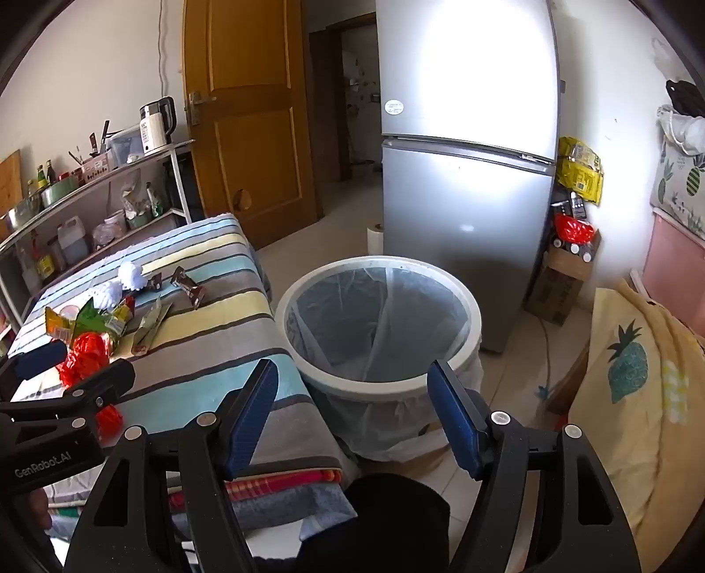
Q: How far does the camera sit from point (x=194, y=90)? Reply in plain English.
A: Relative to the camera, point (x=194, y=90) sits at a depth of 0.841 m.
Q: is the camera less than 0.034 m away from point (x=244, y=397)
Return a boolean.
A: false
Q: What's the camera depth reading for point (x=266, y=151)? Reply in plain English.
A: The z-distance from the camera to point (x=266, y=151) is 1.329 m.
Q: Of the two, point (x=286, y=239) and point (x=250, y=403), which one is farther back? Reply in plain English.
A: When point (x=286, y=239) and point (x=250, y=403) are compared by camera distance, the farther is point (x=286, y=239).
Q: What's the camera depth reading for point (x=289, y=522)? Reply in plain English.
A: Looking through the camera, point (x=289, y=522) is about 0.118 m away.
Q: depth from camera for point (x=272, y=173)
Reply in plain English.
A: Point (x=272, y=173) is at a depth of 1.423 m.
